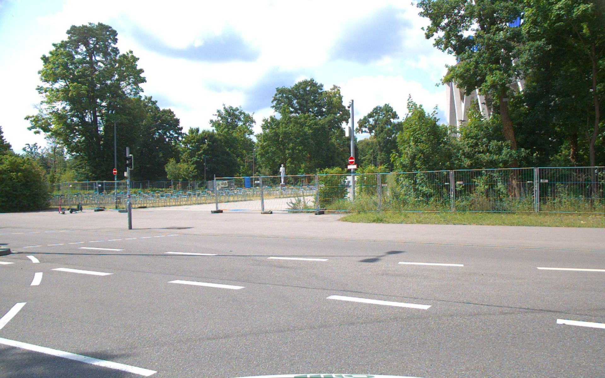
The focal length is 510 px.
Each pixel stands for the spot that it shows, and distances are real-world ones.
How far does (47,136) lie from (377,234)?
2497 inches

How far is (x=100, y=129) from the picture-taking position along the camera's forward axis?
61.9m

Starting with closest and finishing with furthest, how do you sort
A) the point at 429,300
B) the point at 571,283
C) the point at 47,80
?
the point at 429,300, the point at 571,283, the point at 47,80

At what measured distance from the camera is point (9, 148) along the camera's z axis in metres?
39.6

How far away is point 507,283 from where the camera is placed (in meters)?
8.33

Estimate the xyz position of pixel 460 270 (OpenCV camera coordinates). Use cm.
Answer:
(297, 156, 989)

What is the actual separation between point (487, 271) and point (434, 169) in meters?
15.7

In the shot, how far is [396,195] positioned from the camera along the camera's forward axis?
26074mm

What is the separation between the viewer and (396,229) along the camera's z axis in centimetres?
1830

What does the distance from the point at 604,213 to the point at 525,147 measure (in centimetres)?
453

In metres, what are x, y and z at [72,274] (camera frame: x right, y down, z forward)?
(-4.42, 1.58, 9.55)

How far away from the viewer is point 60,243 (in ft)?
51.2

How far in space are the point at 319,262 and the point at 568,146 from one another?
25430mm

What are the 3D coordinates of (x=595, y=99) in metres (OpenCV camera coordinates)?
(16.14, -4.64, 28.57)

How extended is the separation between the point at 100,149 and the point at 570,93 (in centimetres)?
5807

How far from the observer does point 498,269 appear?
9.78m

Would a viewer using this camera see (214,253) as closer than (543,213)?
Yes

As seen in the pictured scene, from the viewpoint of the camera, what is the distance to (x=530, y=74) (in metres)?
26.0

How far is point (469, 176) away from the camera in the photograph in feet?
80.2

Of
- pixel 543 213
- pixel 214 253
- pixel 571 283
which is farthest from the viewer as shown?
pixel 543 213

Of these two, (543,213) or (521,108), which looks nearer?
(543,213)

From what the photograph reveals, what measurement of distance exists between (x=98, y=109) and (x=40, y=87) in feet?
31.0

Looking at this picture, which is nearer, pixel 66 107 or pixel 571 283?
pixel 571 283
